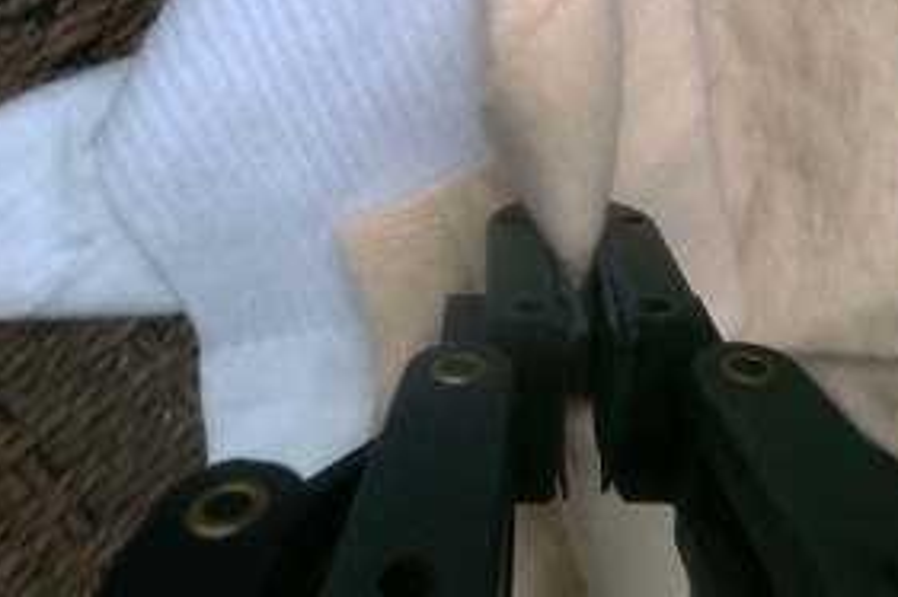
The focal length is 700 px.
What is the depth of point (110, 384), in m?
0.127
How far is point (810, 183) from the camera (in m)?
0.137
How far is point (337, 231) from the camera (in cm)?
11.3
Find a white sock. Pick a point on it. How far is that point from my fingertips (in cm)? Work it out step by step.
Where the fingertips would meet: at (558, 260), depth ≈ 11.4 cm
White sock: at (292, 106), depth ≈ 10.8 cm
Ahead = object depth − fingertip depth = 10.8 − 11.4 = -0.6 cm
Right of the fingertips ≈ -4.2 cm
Down from the fingertips ≈ -2.4 cm
Total distance = √(ahead² + right² + down²) = √((-0.6)² + (-4.2)² + (-2.4)²) = 4.9 cm
